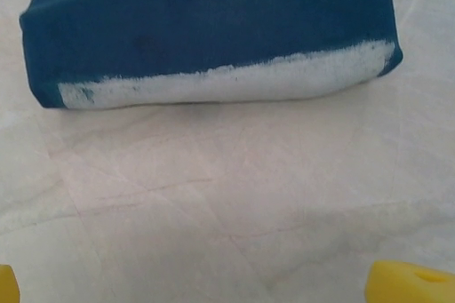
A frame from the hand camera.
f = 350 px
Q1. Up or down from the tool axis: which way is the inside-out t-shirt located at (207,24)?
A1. up

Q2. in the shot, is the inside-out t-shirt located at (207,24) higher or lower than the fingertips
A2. Higher

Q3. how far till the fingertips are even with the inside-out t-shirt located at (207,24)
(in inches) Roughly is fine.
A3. 5

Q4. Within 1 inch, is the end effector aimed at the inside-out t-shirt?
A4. No

